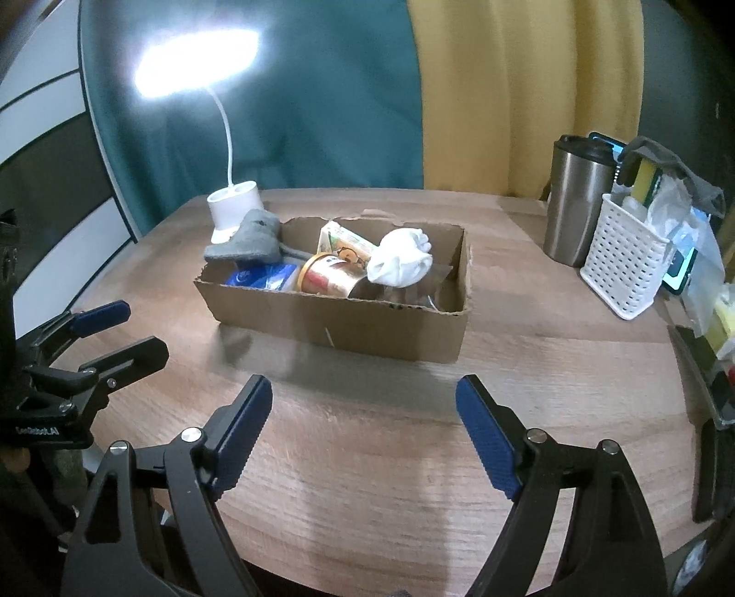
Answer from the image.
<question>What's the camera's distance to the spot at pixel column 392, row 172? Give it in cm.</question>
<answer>50.8cm</answer>
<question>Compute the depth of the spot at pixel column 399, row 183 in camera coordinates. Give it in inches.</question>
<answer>20.6in</answer>
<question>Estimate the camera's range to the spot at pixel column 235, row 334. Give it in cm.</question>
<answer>28.1cm</answer>
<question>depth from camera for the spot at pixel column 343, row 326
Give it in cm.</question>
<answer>22.4cm</answer>
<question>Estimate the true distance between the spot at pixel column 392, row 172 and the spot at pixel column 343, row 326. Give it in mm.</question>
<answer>397mm</answer>
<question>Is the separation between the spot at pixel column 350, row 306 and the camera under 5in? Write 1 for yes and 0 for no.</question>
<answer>0</answer>
